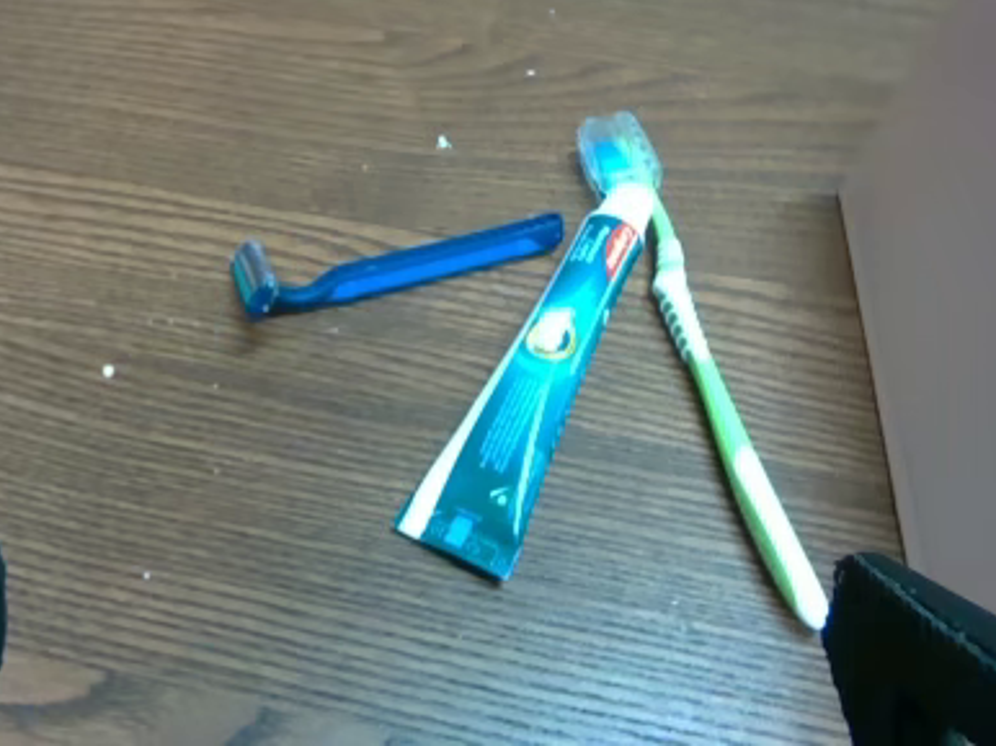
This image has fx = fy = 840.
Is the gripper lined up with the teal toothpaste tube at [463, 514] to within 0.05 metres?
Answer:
Nope.
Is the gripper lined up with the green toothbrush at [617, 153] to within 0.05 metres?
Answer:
Nope.
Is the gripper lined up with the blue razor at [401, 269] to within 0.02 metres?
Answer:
Nope.
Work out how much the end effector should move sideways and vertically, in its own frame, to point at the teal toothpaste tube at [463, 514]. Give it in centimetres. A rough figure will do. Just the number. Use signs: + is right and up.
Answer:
[1, -8]
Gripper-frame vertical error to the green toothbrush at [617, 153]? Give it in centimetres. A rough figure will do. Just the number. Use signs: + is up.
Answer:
-2
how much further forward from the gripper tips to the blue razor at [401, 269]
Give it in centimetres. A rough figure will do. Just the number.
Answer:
18
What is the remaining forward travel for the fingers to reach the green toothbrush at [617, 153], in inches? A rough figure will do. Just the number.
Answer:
9
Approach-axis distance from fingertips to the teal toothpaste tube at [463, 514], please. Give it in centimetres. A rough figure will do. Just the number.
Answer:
10
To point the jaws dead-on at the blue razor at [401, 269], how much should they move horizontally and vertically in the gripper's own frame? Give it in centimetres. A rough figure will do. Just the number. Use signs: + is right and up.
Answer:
[-1, -5]
